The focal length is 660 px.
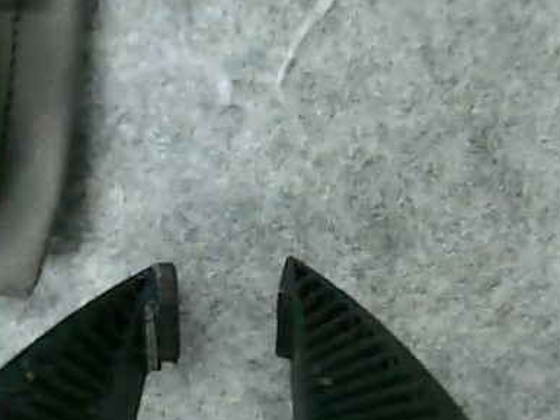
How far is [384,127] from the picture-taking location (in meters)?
0.140

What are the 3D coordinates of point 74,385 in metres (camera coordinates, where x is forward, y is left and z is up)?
(0.094, 0.029, -0.025)

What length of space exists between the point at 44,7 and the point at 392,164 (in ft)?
0.250

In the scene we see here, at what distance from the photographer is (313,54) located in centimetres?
13.4

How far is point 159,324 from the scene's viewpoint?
0.117 m

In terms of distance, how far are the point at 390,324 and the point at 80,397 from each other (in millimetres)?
77

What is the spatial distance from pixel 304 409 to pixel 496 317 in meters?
0.076

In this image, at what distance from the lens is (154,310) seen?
115 millimetres

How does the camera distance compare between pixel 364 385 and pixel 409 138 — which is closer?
pixel 364 385

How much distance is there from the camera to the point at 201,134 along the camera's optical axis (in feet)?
0.427

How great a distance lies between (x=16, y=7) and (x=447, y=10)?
0.280 ft

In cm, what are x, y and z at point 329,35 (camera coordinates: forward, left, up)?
(13.4, -1.0, 3.5)

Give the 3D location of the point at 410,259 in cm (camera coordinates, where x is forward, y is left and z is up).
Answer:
(14.7, -2.8, -1.0)

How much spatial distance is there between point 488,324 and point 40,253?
0.098 meters

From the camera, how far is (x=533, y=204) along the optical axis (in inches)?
5.97

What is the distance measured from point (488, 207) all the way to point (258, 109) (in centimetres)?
5.5

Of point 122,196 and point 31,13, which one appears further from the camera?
point 122,196

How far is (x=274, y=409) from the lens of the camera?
0.474 ft

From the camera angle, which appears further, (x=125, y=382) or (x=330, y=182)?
(x=330, y=182)

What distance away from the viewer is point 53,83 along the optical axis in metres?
0.108

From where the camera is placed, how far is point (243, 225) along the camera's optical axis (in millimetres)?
136
